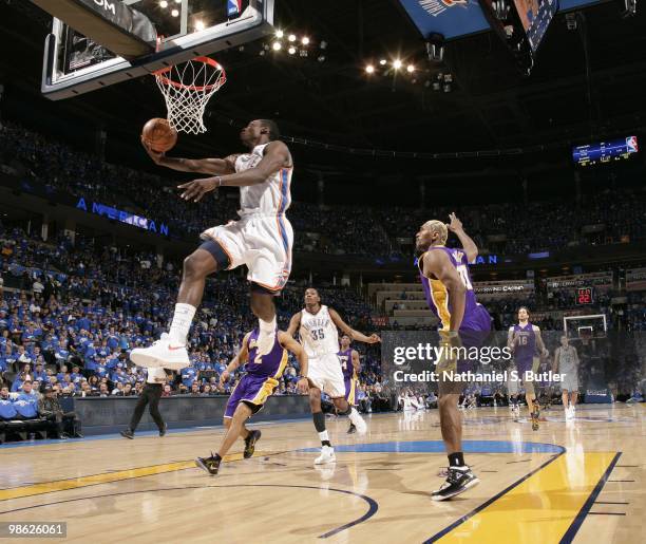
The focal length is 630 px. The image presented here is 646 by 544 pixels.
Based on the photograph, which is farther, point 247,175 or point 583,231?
point 583,231

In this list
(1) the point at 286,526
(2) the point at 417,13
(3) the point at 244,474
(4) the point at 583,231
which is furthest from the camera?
(4) the point at 583,231

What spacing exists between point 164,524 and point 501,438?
6.64 metres

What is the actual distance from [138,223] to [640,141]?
81.3 feet

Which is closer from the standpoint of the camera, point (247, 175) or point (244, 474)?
point (247, 175)

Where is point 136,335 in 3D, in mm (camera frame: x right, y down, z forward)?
(-5360, 1822, 17984)

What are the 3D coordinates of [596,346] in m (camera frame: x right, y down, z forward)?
(11.48, 3.14, 26.19)

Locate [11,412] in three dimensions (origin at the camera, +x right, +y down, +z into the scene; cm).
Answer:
(-539, 243, 1080)

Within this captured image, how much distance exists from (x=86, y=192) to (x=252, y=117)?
27.7 ft

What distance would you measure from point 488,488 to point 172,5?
5.06 metres

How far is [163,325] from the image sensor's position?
2081cm

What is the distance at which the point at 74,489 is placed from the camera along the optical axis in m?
4.86

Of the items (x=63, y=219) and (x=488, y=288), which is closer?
(x=63, y=219)

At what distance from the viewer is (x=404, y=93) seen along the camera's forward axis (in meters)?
26.5

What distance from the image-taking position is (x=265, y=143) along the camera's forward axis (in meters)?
4.54

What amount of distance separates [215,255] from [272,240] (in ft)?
1.33

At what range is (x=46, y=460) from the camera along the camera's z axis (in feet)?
24.2

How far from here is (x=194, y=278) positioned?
383cm

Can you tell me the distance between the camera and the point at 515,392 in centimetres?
1695

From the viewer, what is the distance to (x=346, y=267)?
35.7 meters

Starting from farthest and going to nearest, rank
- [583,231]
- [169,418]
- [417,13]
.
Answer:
[583,231]
[169,418]
[417,13]

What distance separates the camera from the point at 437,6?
11.1 meters

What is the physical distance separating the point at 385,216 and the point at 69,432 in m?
28.6
